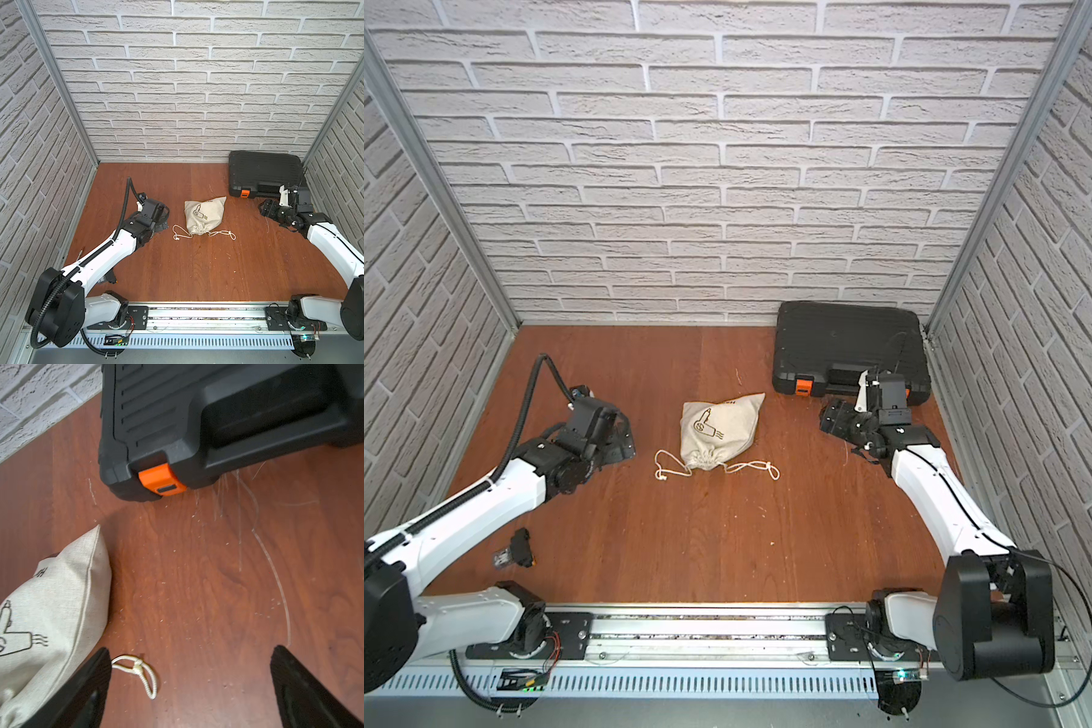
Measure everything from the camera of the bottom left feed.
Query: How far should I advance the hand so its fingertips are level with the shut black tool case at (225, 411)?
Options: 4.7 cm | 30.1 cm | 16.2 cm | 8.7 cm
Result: 16.2 cm
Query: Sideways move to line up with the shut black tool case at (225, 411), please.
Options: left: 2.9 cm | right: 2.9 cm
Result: right: 2.9 cm
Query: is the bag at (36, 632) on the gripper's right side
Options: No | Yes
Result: No
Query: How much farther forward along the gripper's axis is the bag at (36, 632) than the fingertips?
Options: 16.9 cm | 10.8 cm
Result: 10.8 cm
